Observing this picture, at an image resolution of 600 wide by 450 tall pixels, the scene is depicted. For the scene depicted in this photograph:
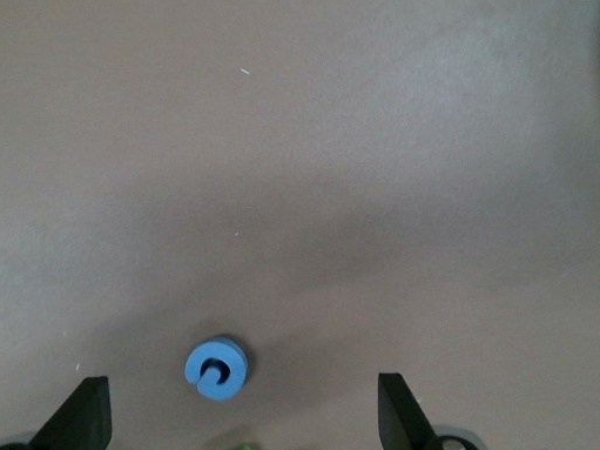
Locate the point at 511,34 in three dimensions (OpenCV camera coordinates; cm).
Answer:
(9.8, -8.9, 21.5)

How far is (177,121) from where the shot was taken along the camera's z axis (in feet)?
0.74

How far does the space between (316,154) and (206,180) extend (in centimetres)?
5.8

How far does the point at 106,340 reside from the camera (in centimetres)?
24.5

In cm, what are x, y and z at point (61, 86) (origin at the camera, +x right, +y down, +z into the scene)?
(-12.3, -7.2, 22.6)

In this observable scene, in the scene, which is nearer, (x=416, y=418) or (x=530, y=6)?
(x=416, y=418)

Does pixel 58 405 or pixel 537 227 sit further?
pixel 58 405

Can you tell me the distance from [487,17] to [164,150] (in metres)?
0.17

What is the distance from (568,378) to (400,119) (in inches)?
6.16

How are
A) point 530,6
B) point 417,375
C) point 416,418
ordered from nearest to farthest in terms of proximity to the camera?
point 416,418
point 530,6
point 417,375

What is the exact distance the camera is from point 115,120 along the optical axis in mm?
228

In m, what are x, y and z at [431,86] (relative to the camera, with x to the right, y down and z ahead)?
(0.063, -0.066, 0.220)

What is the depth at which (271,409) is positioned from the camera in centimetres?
24.7

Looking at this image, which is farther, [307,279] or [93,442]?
[307,279]

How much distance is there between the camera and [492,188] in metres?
0.23

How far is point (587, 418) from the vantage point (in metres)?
0.24

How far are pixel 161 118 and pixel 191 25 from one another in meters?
0.05

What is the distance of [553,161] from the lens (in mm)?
222

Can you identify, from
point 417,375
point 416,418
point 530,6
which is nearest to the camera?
point 416,418

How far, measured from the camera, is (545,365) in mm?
237

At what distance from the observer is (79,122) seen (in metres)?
0.23

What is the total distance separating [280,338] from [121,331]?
87 millimetres

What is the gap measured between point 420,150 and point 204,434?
191mm
